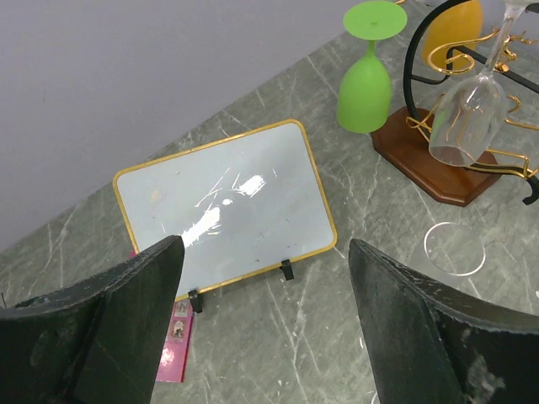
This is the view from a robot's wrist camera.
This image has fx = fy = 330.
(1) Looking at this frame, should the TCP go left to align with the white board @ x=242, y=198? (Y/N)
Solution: Y
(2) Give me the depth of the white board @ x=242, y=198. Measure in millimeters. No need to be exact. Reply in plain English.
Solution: I'd estimate 501mm.
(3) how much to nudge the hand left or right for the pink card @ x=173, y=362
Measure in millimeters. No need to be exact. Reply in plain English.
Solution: About 142mm left, I think.
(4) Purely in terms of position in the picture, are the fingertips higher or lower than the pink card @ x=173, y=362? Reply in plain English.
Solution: The fingertips are higher in the picture.
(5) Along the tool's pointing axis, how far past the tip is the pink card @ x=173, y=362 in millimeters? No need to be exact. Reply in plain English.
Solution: 49mm from the fingertips.
